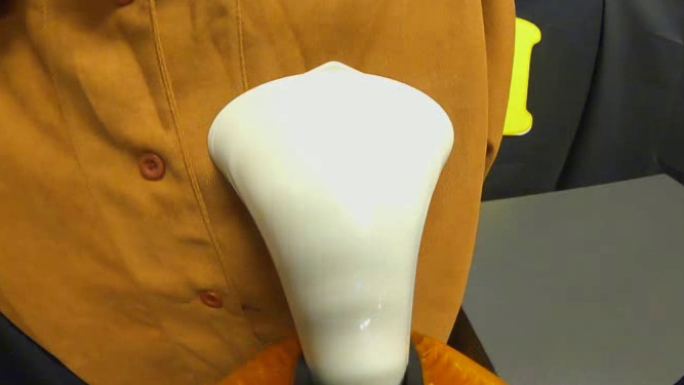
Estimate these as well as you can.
The depth gap between point [521, 282] and the farther point [558, 167] is 62.7 centimetres.
Along the optical axis, point [612, 127] is offset behind point [568, 351] by 54.7 centimetres.
From where the picture was taken, point [303, 41] is about 13.0 centimetres away.
